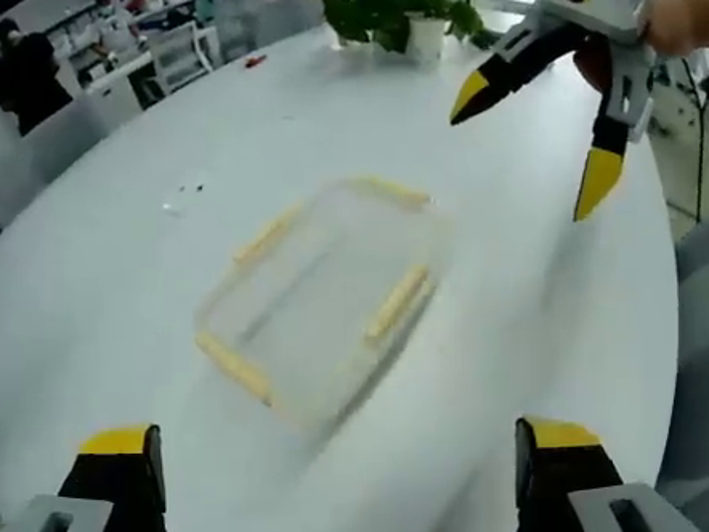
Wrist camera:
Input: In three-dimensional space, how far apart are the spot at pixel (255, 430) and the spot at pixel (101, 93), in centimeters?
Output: They're about 287.1 cm apart.
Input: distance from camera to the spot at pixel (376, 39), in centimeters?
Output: Close to 64.8 cm.
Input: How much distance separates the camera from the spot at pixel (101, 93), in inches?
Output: It's 72.3 in away.
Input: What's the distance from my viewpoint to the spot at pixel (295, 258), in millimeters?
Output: Somewhere near 329 mm.
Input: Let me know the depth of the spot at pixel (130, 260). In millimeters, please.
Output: 366 mm or so.
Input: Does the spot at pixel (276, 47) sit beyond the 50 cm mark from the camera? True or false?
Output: True
